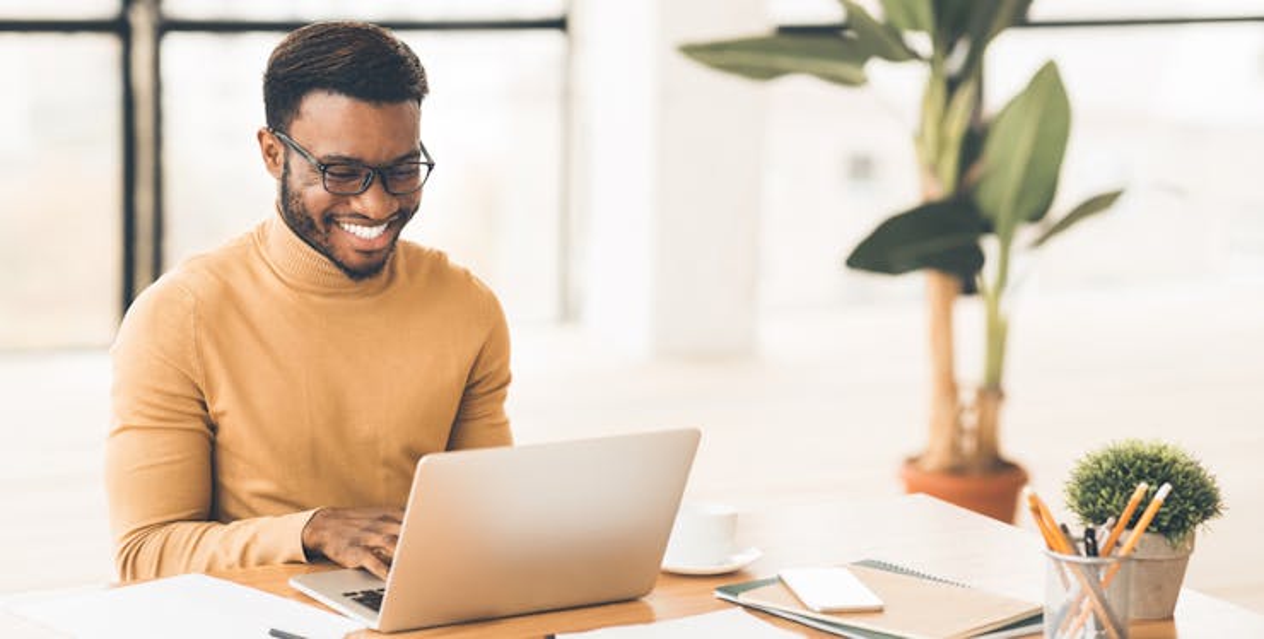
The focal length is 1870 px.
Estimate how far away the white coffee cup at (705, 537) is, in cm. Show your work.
Edges: (665, 550), (739, 550)
Actual size parallel to the image plane ≈ 8.5 cm
Size in the image = 739 - 665 = 74 px
Depth = focal length · actual size / size in the image = 1870 · 8.5 / 74 = 214.8 cm
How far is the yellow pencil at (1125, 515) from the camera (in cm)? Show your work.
Edges: (1149, 486), (1100, 557)
Actual size parallel to the image plane ≈ 8.6 cm
Size in the image = √((1149 - 1100)² + (557 - 486)²) = 86 px
Depth = focal length · actual size / size in the image = 1870 · 8.6 / 86 = 187.0 cm
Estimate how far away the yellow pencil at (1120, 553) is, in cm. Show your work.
Edges: (1164, 483), (1073, 633)
Actual size parallel to the image plane ≈ 17.5 cm
Size in the image = √((1164 - 1073)² + (633 - 483)²) = 175 px
Depth = focal length · actual size / size in the image = 1870 · 17.5 / 175 = 187.0 cm
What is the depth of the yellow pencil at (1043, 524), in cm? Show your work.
Edges: (1028, 491), (1059, 549)
Actual size parallel to the image plane ≈ 6.4 cm
Size in the image = √((1059 - 1028)² + (549 - 491)²) = 66 px
Depth = focal length · actual size / size in the image = 1870 · 6.4 / 66 = 181.3 cm
